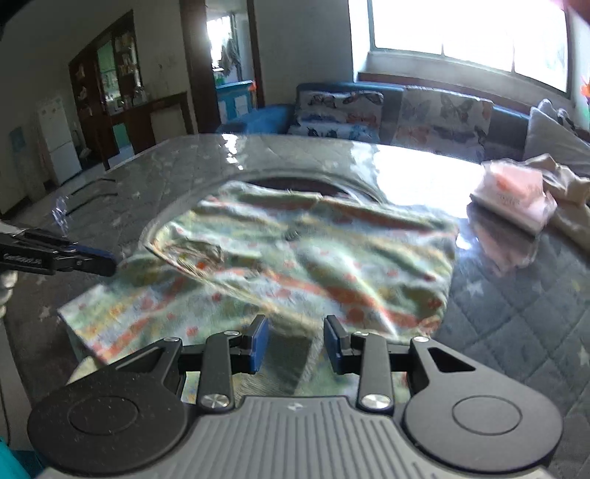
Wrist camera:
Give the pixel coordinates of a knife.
not in view
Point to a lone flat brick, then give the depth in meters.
not in the image
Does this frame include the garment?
yep
